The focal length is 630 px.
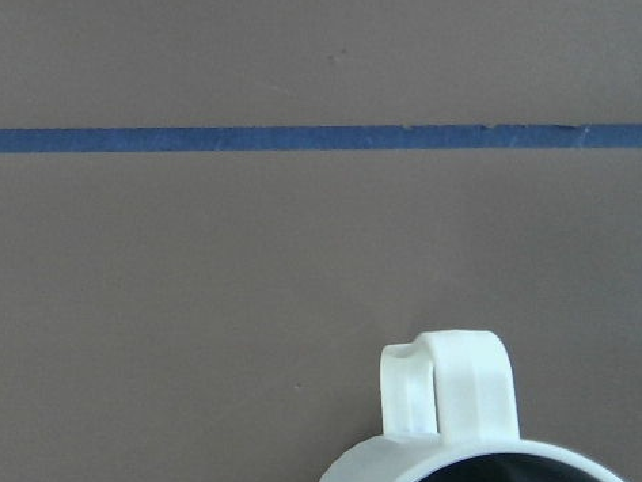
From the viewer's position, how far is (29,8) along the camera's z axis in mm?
256

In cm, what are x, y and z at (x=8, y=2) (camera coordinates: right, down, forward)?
(-12.9, -9.9, 25.6)

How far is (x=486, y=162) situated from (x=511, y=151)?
0.011 metres

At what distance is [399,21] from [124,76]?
0.377ft

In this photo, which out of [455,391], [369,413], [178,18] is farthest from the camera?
[178,18]

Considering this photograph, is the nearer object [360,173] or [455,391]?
[455,391]

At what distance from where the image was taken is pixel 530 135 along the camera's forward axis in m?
0.260

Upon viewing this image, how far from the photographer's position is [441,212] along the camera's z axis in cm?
25.3

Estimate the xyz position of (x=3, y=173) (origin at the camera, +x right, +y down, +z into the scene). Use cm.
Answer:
(-12.6, -2.7, 24.5)

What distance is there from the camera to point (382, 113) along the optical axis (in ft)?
0.847

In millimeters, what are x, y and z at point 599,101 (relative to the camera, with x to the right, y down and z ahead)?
(112, -56, 264)

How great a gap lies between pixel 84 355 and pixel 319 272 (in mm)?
96

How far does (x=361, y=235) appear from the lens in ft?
0.819

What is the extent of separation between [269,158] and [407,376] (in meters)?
0.102

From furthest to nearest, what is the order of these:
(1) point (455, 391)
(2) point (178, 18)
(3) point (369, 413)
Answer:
(2) point (178, 18) > (3) point (369, 413) > (1) point (455, 391)

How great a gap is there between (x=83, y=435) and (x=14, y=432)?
26 mm

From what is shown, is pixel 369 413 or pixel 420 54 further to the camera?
pixel 420 54

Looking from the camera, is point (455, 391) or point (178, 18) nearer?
point (455, 391)

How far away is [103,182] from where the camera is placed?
0.247m

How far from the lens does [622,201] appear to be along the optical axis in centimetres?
25.8

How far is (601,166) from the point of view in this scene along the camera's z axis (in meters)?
0.260

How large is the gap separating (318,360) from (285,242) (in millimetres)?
47

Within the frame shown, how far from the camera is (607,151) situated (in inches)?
10.28
